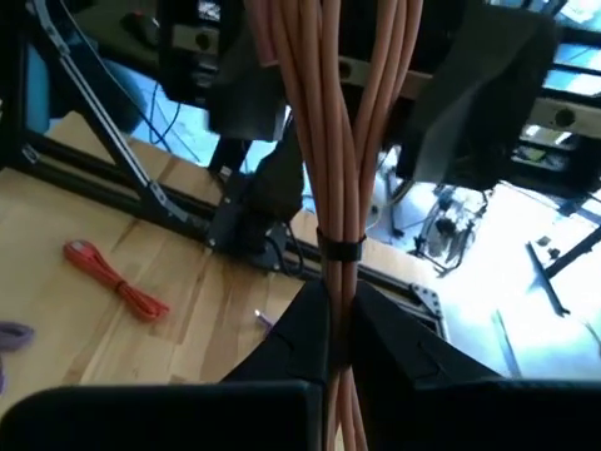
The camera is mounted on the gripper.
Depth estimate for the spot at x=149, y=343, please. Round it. Its depth is about 49 cm.
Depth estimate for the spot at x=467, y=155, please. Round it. Its depth is about 14 cm.
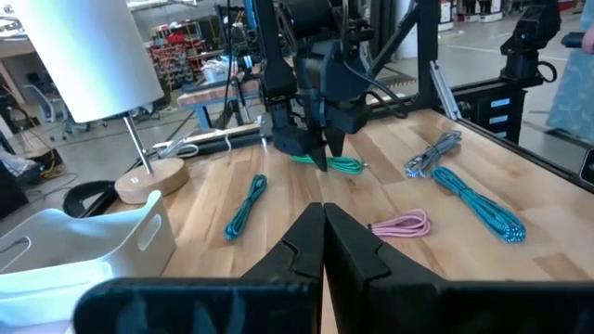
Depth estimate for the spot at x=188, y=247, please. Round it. Its depth is about 42 cm.
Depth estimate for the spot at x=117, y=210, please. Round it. Its depth is about 57 cm.
